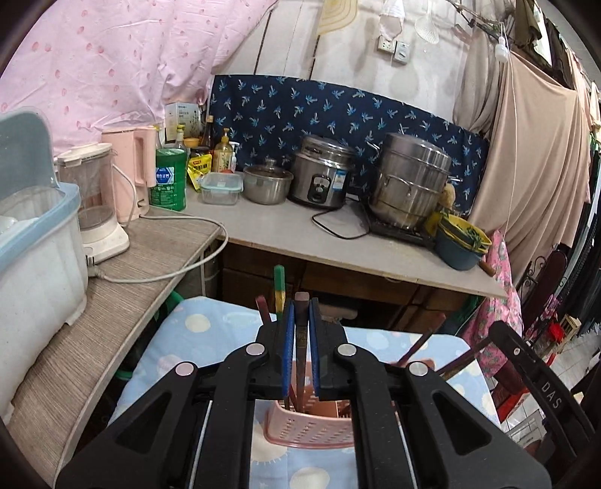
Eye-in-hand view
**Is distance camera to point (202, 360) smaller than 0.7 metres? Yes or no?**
Yes.

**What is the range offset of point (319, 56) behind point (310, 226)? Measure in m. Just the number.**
0.133

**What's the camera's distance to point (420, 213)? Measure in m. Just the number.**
0.752

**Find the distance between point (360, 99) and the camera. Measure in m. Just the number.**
0.876

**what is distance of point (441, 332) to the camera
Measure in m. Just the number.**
0.916

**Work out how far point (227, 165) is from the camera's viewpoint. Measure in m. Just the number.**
0.918

